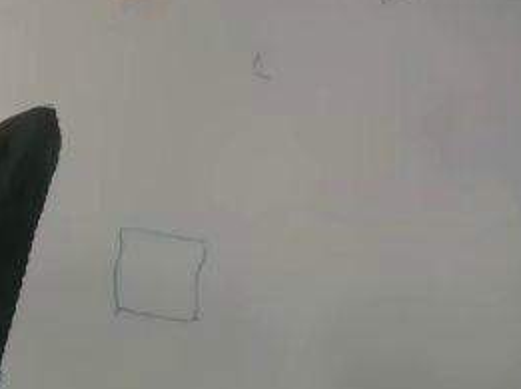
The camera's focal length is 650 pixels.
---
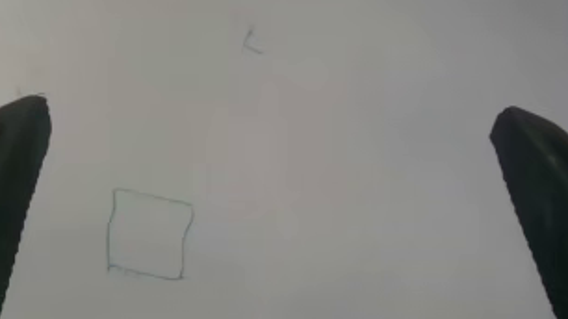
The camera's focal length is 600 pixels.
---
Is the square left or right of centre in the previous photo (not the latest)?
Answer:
left
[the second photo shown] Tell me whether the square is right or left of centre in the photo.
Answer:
left
